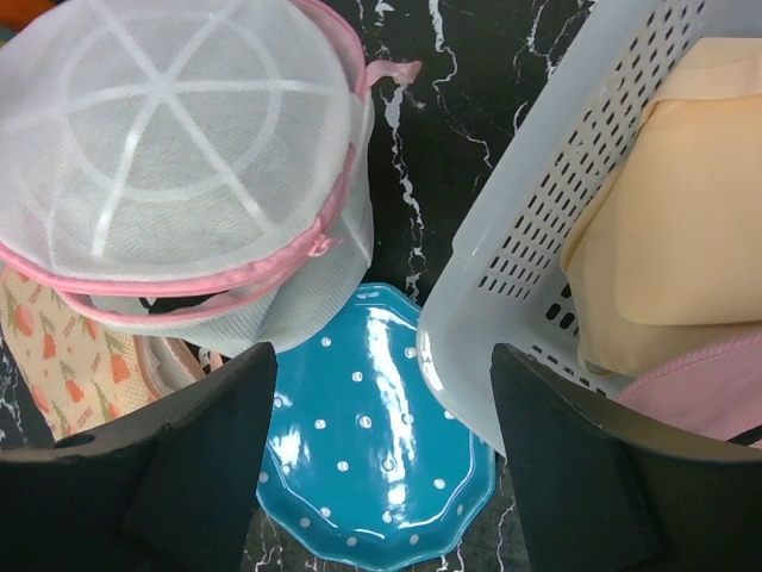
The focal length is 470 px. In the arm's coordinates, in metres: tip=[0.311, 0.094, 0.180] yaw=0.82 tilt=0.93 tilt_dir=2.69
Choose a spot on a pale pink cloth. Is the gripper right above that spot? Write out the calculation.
Pale pink cloth: pixel (705, 392)
Spot straight below the gripper: (433, 334)
Gap right in the picture ~ 0.108 m
Gap up in the picture ~ -0.024 m
Picture right, in the arm's axes = (cos(yaw), sin(yaw)) = (cos(0.82), sin(0.82)) = (0.682, 0.731)
Picture up, in the arm's axes = (-sin(yaw), cos(yaw)) = (-0.731, 0.682)
Move = gap right * picture right + gap up * picture up = 0.108 * (0.682, 0.731) + (-0.024) * (-0.731, 0.682) = (0.091, 0.063) m
Goal = tip + move = (0.311, 0.094) + (0.091, 0.063) = (0.402, 0.157) m
Length of the move = sqrt(0.091**2 + 0.063**2) = 0.111 m
Lined up (within 0.02 m)? 0.111 >= 0.02, so no
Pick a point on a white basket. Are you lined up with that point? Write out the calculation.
White basket: pixel (501, 291)
Spot straight below the gripper: (433, 334)
Gap right in the picture ~ 0.024 m
Gap up in the picture ~ 0.018 m
Picture right, in the arm's axes = (cos(yaw), sin(yaw)) = (cos(0.82), sin(0.82)) = (0.682, 0.731)
Picture up, in the arm's axes = (-sin(yaw), cos(yaw)) = (-0.731, 0.682)
Move = gap right * picture right + gap up * picture up = 0.024 * (0.682, 0.731) + 0.018 * (-0.731, 0.682) = (0.003, 0.030) m
Goal = tip + move = (0.311, 0.094) + (0.003, 0.030) = (0.314, 0.124) m
Length of the move = sqrt(0.003**2 + 0.030**2) = 0.030 m
Lined up (within 0.02 m)? 0.030 >= 0.02, so no
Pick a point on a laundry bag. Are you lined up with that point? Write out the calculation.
Laundry bag: pixel (183, 137)
Spot straight below the gripper: (433, 334)
Gap right in the picture ~ -0.082 m
Gap up in the picture ~ 0.079 m
Picture right, in the arm's axes = (cos(yaw), sin(yaw)) = (cos(0.82), sin(0.82)) = (0.682, 0.731)
Picture up, in the arm's axes = (-sin(yaw), cos(yaw)) = (-0.731, 0.682)
Move = gap right * picture right + gap up * picture up = -0.082 * (0.682, 0.731) + 0.079 * (-0.731, 0.682) = (-0.114, -0.006) m
Goal = tip + move = (0.311, 0.094) + (-0.114, -0.006) = (0.197, 0.088) m
Length of the move = sqrt((-0.114)**2 + (-0.006)**2) = 0.114 m
Lined up (within 0.02 m)? 0.114 >= 0.02, so no
